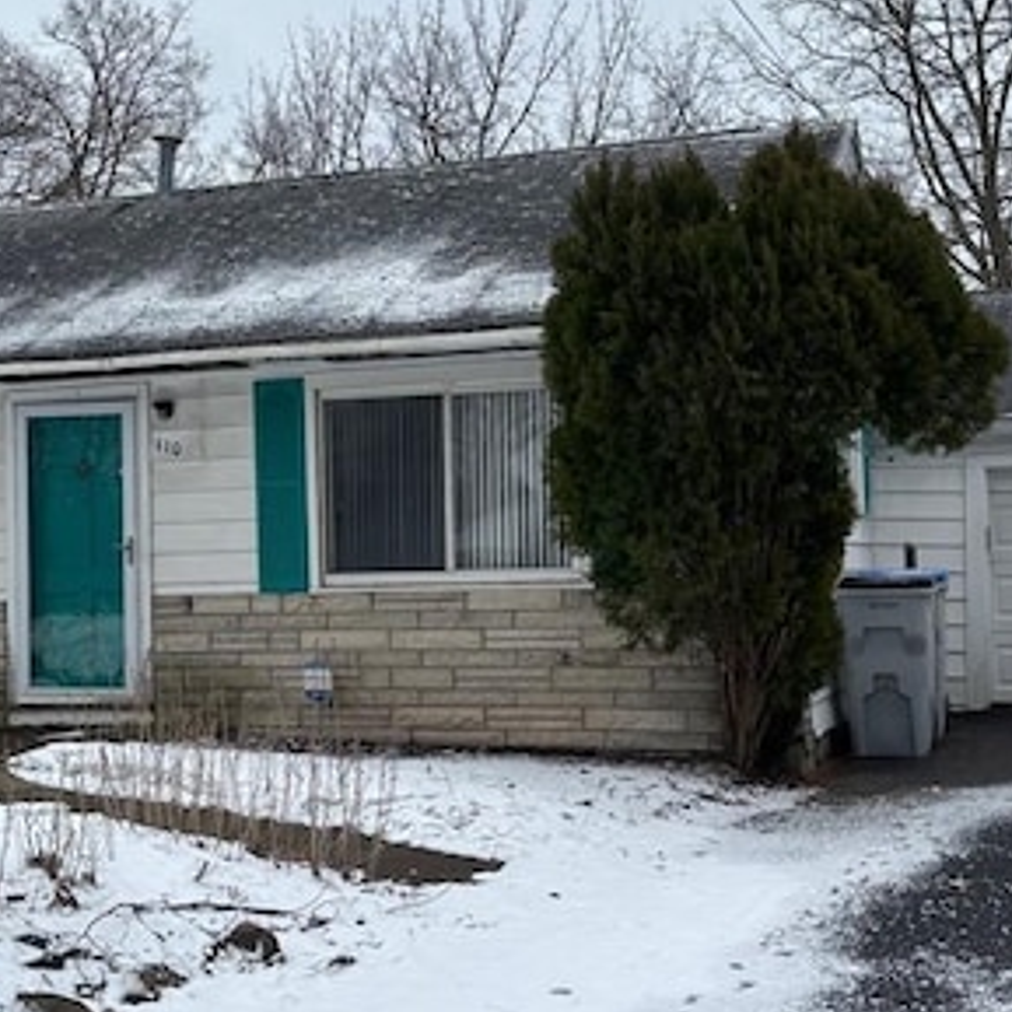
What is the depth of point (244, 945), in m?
5.760
